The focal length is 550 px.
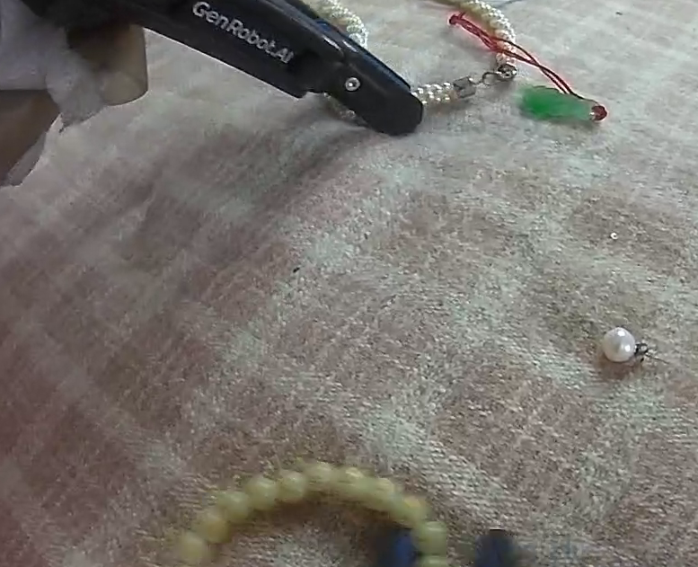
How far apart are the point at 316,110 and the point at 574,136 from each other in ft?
0.33

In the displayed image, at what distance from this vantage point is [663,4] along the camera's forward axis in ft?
0.88

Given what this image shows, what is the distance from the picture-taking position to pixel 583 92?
0.673 ft

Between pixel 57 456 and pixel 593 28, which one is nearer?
pixel 57 456

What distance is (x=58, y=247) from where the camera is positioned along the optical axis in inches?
8.02

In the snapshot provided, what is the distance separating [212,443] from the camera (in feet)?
0.45

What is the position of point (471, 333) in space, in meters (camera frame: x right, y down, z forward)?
(0.032, 0.013, 0.142)

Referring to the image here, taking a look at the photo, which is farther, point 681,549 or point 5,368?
point 5,368

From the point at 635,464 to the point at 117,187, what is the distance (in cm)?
21.3

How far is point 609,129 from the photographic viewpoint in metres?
0.19

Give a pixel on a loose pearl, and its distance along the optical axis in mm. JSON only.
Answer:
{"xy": [619, 346], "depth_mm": 127}

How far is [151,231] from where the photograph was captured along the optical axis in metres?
0.19

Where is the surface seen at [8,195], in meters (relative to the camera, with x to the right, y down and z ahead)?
(-0.174, -0.053, 0.243)

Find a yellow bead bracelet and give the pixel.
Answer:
[251, 492]

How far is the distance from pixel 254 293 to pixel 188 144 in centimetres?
9.6

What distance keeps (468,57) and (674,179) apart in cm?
11.0

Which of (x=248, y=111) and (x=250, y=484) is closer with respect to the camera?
(x=250, y=484)

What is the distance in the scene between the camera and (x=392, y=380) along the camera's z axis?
0.450 feet

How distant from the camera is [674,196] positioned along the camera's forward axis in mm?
162
